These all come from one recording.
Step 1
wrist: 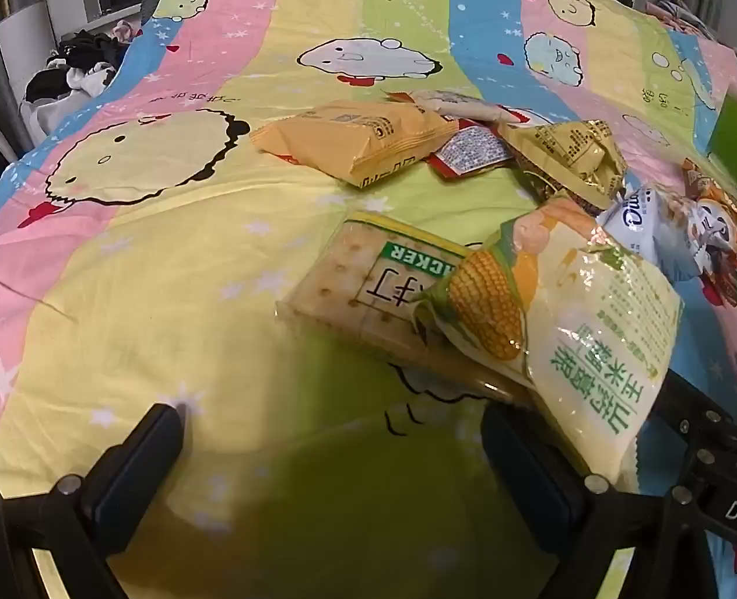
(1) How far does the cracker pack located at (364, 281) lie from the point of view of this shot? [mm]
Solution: 114mm.
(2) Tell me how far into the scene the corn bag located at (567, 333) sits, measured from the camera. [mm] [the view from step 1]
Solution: 82mm.
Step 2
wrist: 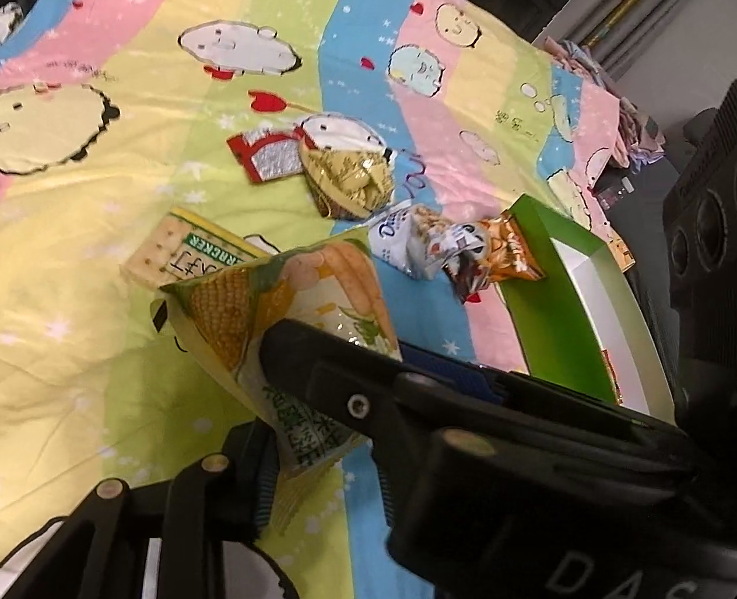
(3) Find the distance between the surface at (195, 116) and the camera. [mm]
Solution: 245mm.
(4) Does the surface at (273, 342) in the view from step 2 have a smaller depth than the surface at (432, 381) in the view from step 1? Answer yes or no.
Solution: Yes.
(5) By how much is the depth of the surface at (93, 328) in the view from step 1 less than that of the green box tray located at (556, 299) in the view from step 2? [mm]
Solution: 158mm.
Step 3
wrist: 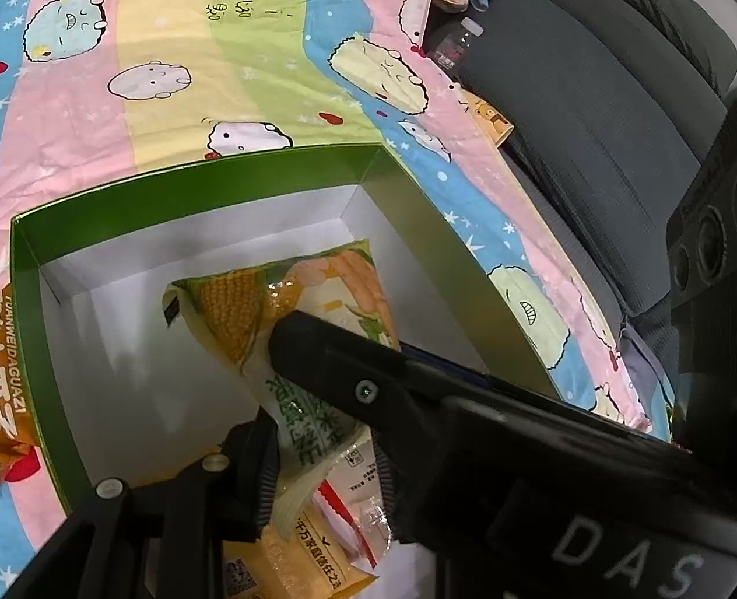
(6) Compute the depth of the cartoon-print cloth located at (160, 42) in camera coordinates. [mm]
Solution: 272mm.
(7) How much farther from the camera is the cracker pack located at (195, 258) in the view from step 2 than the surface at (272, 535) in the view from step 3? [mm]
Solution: 57mm.
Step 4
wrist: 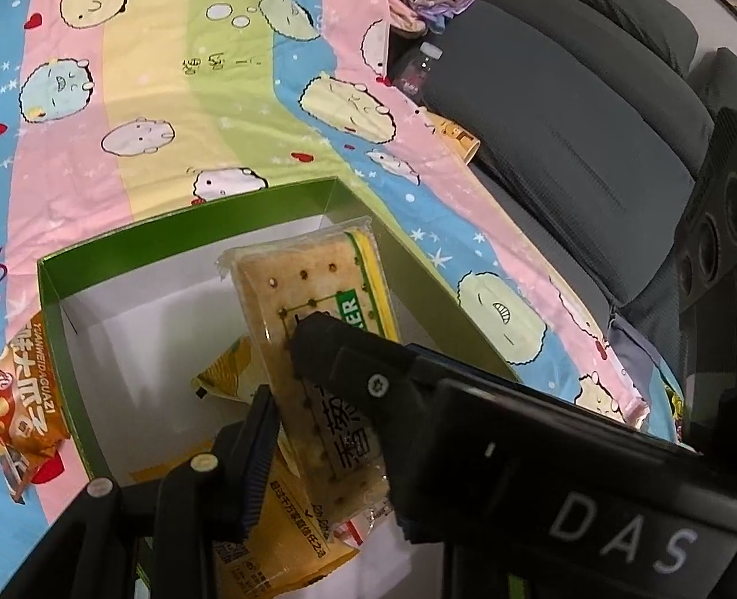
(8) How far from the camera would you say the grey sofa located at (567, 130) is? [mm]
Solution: 518mm.
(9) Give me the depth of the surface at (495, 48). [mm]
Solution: 545mm.
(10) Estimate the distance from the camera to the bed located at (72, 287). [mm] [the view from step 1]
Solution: 115mm.
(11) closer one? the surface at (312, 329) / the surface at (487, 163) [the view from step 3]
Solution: The surface at (312, 329).
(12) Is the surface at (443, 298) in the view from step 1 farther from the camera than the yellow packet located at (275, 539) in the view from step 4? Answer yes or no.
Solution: No.
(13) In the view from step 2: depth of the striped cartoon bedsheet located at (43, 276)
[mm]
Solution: 132mm.
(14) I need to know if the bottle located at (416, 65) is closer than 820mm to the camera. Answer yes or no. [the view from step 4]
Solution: Yes.
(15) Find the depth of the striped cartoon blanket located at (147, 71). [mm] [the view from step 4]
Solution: 327mm.
